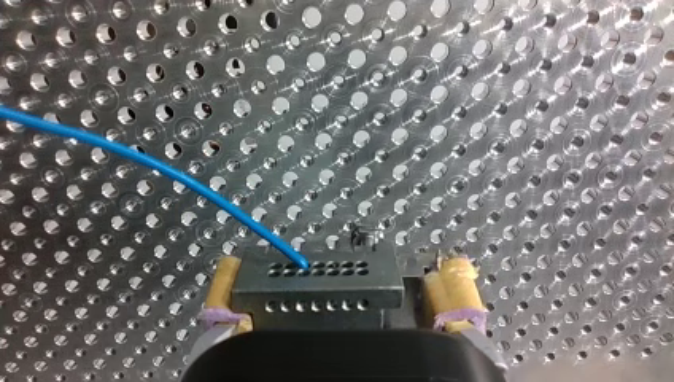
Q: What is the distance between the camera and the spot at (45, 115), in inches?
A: 9.8 inches
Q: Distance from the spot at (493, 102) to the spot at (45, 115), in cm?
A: 23.1 centimetres
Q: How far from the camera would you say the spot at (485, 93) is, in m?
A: 0.242 metres
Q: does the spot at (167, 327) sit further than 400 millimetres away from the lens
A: no
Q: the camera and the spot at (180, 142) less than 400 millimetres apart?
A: yes
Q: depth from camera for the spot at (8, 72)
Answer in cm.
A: 24.0 centimetres
